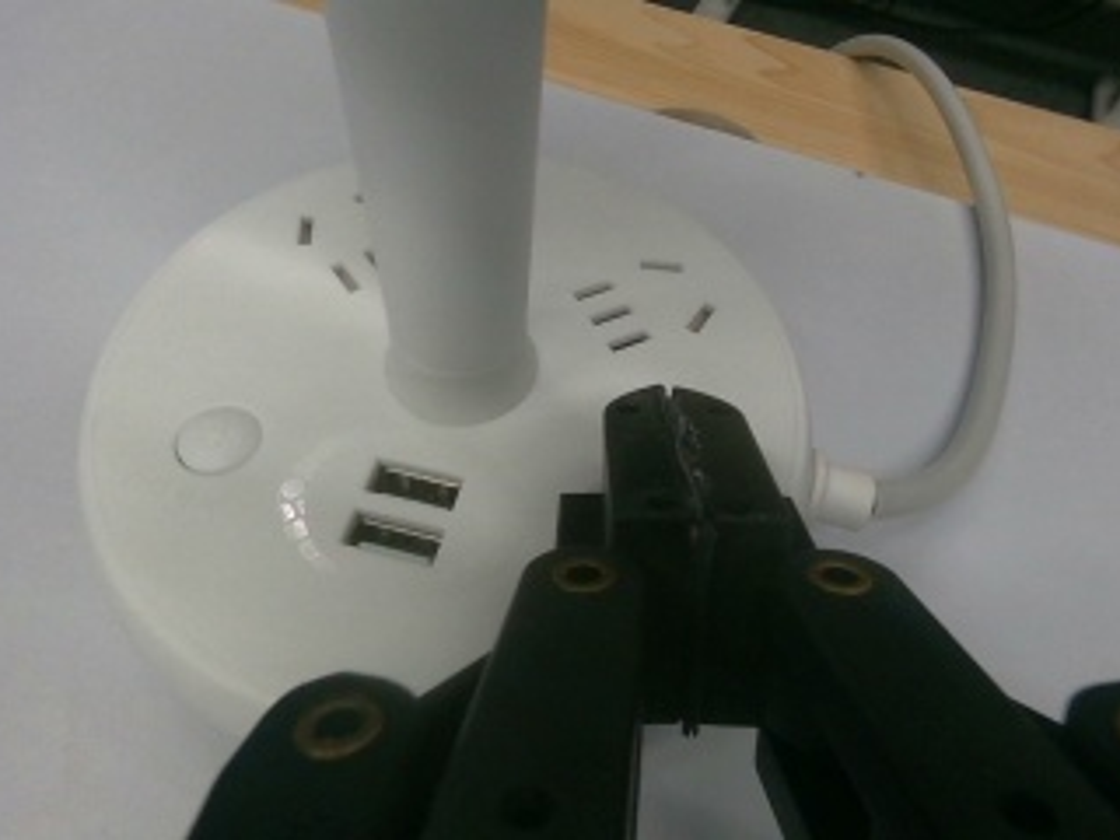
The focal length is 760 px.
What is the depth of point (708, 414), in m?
0.10
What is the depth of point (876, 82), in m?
0.28
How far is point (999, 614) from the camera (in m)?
0.14
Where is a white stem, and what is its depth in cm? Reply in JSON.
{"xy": [446, 194], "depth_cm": 8.8}
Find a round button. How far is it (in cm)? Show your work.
Location: (218, 435)
Edges: (177, 460), (258, 420)
Apparent span = sqrt((258 - 177)**2 + (460 - 420)**2) = 90 px
Actual span ~ 1.3 cm
Distance from the camera = focal length * actual span / apparent span = 760 * 1.3 / 90 = 11.0 cm
